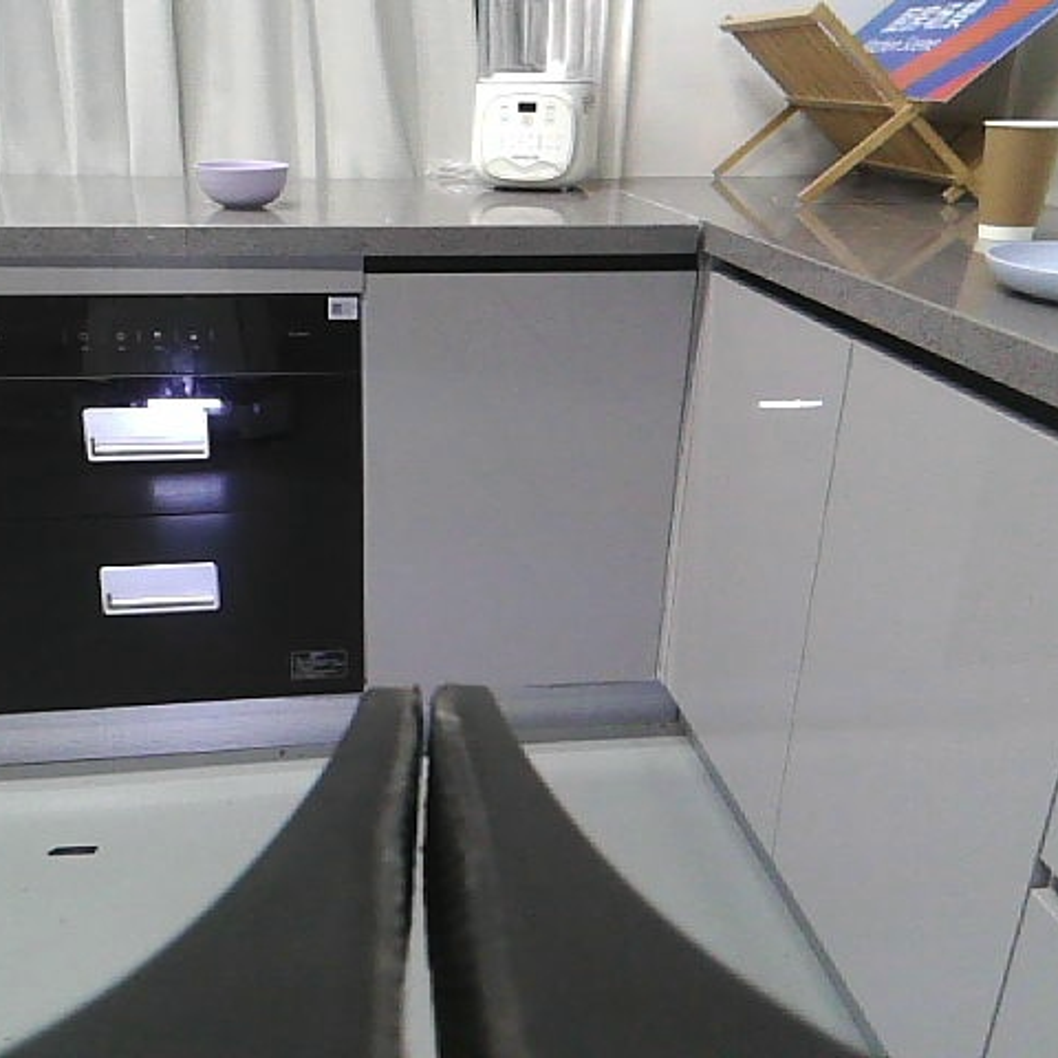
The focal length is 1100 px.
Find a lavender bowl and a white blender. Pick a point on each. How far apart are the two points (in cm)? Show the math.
Lavender bowl: at (243, 181), depth ≈ 150.4 cm
White blender: at (538, 113), depth ≈ 174.5 cm
Difference in the image plane ≈ 46.3 cm
Depth difference = 174.5 - 150.4 = 24.1 cm
Total distance = √(difference in the image plane² + depth difference²) = √(46.3² + 24.1²) = 52.2 cm
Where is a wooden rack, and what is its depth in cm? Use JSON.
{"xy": [838, 91], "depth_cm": 174.5}
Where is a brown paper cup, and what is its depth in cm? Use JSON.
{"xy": [1019, 179], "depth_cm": 124.4}
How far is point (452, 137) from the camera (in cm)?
202.6
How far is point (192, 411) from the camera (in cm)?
150.5
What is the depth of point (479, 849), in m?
0.084
